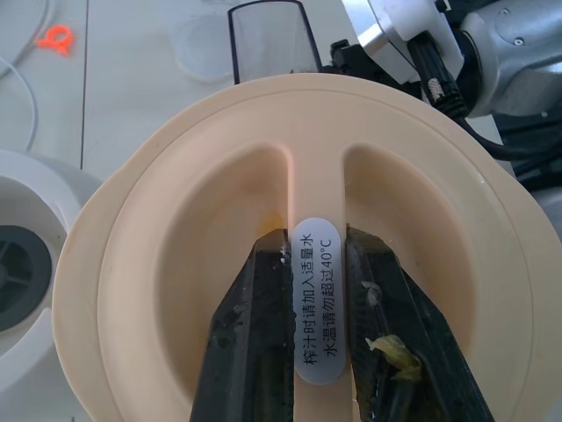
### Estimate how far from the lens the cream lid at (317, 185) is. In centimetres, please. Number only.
9.5

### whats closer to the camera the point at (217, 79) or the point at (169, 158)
point at (169, 158)

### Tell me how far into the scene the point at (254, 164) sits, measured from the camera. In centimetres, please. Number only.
10.5

